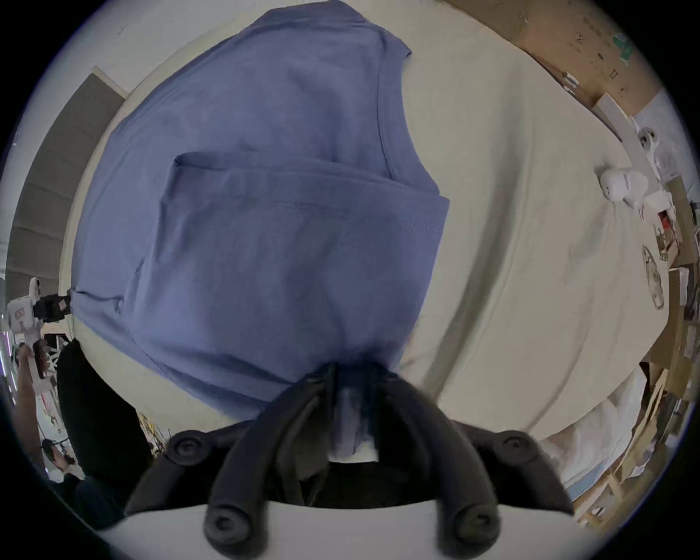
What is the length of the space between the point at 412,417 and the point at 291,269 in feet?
0.295

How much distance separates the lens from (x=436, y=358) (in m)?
0.107

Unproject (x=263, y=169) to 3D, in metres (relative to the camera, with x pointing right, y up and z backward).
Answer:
(-0.052, 0.066, -0.106)

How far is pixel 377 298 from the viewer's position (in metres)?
0.107

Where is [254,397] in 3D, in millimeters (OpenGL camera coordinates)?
(-64, -78, -114)

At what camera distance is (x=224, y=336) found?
0.112 metres

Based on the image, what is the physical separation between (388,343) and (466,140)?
14.5cm

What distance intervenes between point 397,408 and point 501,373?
88 mm

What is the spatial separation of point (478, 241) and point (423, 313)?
2.06 inches

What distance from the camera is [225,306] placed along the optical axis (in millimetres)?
111

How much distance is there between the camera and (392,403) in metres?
0.070

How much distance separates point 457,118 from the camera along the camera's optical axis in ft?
0.359

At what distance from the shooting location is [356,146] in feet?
0.343

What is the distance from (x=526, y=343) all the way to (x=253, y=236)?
184mm

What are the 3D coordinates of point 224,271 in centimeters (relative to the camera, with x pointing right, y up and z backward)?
(-7.6, 0.5, -11.0)

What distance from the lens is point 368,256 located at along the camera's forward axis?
0.349ft

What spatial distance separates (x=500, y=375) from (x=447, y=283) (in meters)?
0.074

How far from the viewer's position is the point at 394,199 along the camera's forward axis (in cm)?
10.6
